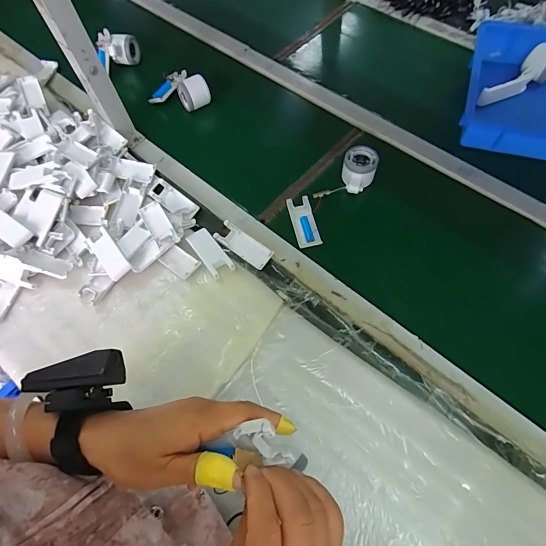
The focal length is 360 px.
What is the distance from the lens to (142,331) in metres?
0.562

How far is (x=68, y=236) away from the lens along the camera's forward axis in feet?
2.064

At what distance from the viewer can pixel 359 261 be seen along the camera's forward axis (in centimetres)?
62.4

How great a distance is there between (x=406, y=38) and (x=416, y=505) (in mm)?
951

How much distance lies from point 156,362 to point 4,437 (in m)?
0.253

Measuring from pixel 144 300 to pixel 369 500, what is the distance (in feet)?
1.421

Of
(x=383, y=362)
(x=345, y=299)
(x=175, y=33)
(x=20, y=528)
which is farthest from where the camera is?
(x=175, y=33)

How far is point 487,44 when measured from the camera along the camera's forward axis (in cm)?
76.9

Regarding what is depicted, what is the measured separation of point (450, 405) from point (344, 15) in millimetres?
897

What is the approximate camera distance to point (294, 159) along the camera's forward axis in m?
0.806

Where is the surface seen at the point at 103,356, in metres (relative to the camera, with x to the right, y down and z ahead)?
(-0.133, 0.066, 0.282)

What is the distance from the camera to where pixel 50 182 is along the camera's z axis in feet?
2.065

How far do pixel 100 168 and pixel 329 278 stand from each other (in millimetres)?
468

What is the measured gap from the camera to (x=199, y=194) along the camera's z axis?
688 mm

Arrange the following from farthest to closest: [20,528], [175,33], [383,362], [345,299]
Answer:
[175,33], [345,299], [383,362], [20,528]

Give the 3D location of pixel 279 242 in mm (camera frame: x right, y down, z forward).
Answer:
(12, -51, 622)

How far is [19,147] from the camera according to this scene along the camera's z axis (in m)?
0.695

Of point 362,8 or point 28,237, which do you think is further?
point 362,8

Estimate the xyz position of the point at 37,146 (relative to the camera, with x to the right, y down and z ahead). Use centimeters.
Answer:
(-44.3, -23.7, 68.5)

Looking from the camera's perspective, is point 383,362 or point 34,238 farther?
point 34,238

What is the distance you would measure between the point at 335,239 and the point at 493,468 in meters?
0.385

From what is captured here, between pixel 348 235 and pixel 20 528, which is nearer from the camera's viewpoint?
pixel 20 528

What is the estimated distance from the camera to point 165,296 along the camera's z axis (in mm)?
582
